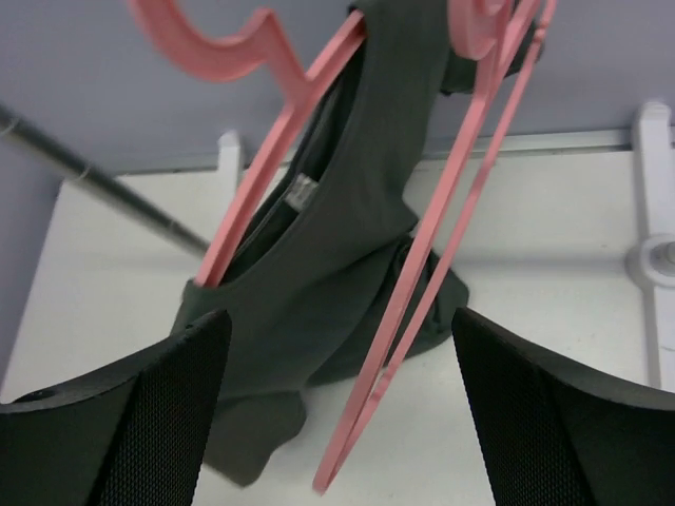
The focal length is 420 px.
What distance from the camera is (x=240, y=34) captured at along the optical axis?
6.63 inches

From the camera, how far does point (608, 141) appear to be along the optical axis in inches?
19.60

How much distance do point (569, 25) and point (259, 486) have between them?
1.846 ft

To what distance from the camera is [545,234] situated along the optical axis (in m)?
0.475

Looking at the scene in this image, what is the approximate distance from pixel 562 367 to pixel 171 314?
0.536 metres

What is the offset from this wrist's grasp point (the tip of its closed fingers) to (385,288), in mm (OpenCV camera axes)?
(44, 13, 299)

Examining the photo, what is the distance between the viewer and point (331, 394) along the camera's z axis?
47.2 centimetres

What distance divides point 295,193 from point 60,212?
55.8 cm

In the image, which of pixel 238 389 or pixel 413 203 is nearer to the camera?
pixel 238 389

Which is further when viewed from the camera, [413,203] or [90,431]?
[413,203]

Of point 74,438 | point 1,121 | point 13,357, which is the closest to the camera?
point 74,438

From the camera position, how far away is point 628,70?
0.419m

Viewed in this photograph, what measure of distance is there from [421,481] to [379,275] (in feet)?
0.713

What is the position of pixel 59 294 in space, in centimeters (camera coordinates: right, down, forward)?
(-41.7, 5.1, 59.8)

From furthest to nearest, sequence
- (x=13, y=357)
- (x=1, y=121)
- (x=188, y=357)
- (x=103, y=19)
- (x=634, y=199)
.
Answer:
(x=13, y=357) → (x=634, y=199) → (x=103, y=19) → (x=1, y=121) → (x=188, y=357)

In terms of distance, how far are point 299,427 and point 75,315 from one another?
1.249ft

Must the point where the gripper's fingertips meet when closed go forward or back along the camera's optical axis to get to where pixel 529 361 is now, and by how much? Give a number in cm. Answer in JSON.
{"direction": "back", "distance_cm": 5.3}

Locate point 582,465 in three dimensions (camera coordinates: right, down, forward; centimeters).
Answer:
(4.1, 3.5, 7.0)

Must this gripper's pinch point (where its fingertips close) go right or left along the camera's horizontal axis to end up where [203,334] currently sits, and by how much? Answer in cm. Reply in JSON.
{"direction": "left", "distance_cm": 4.1}

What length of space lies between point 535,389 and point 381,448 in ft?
1.301

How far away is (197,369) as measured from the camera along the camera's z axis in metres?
0.117

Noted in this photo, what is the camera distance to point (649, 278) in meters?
0.417

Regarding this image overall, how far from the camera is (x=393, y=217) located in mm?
428

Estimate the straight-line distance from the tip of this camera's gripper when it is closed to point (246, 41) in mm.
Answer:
115

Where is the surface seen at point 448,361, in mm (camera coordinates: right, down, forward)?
(113, 112, 456)

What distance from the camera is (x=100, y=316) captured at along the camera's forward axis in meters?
0.571
